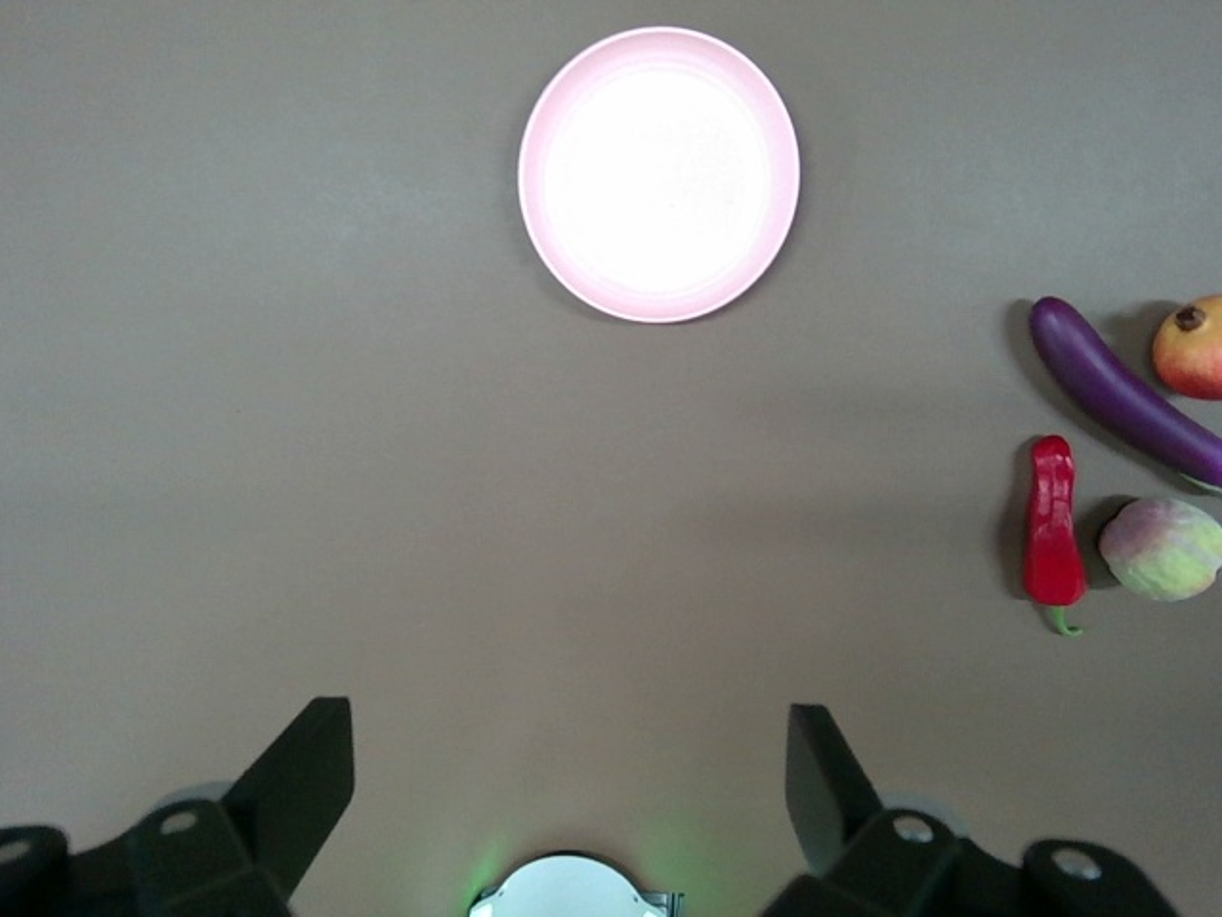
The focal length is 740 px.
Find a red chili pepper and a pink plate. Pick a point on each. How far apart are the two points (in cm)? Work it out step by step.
Red chili pepper: pixel (1054, 572), depth ≈ 57.8 cm
Pink plate: pixel (659, 144), depth ≈ 53.5 cm
Difference in the image plane ≈ 44.6 cm
Depth difference = 57.8 − 53.5 = 4.3 cm
Distance = √(difference in the image plane² + depth difference²) = √(44.6² + 4.3²) = 44.8 cm
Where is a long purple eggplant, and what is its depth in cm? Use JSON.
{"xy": [1075, 354], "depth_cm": 53.6}
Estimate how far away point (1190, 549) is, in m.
0.542
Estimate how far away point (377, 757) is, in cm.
67.1
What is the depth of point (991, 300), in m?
0.562
